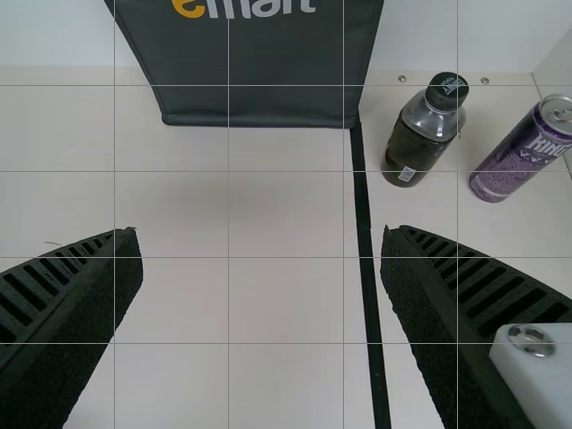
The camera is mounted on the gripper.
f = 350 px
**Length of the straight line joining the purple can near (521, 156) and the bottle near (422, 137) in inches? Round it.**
~5 inches

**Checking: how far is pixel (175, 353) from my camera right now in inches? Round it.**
~16 inches

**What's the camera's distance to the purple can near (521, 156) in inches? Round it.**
~16 inches

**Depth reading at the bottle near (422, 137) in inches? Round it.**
~16 inches

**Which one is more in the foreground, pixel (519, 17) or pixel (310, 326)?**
pixel (310, 326)

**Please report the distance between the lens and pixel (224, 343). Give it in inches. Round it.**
~16 inches

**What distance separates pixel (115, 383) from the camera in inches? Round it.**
~15 inches

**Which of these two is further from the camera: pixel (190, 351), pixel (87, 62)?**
pixel (87, 62)

